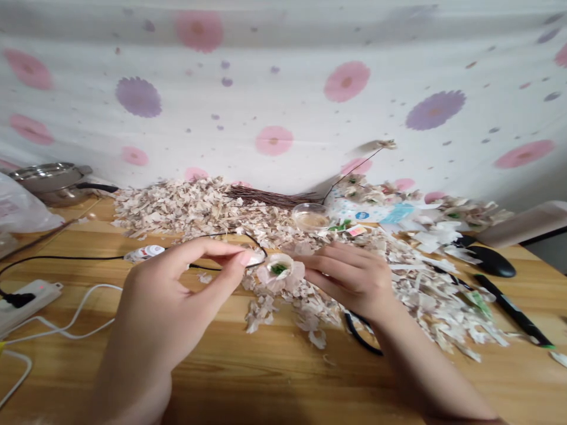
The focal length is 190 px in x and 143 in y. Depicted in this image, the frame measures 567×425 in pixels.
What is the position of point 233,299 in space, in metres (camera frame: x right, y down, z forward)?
(-0.096, 0.219, 0.346)

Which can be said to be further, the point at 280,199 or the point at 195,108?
the point at 280,199

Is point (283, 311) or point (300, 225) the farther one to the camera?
point (300, 225)

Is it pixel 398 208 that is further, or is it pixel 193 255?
pixel 398 208

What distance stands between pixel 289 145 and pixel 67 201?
66.3 cm

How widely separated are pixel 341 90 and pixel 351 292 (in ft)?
1.485

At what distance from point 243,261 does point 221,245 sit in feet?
0.076

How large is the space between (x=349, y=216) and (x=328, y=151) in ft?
0.785

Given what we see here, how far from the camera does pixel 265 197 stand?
56.1 cm

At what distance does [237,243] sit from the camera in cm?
45.1

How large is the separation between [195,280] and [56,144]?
24.00 inches

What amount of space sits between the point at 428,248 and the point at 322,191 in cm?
32.2

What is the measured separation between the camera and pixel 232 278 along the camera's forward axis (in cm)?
12.2

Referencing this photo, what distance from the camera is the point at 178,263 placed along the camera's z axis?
0.106 m

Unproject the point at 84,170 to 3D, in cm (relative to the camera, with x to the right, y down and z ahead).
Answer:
(-56.3, -16.1, 41.8)

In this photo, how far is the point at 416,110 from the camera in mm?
449

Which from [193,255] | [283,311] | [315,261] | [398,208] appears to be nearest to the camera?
[193,255]

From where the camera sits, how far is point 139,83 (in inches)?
11.96

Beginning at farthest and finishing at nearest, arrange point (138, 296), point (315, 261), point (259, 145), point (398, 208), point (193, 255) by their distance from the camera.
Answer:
1. point (398, 208)
2. point (259, 145)
3. point (315, 261)
4. point (193, 255)
5. point (138, 296)

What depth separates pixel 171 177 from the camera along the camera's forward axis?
1.672 feet

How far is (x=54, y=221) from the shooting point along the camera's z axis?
1.194 feet

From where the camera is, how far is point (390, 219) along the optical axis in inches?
23.67

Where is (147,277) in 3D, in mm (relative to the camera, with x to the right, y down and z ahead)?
(-77, 49, 93)
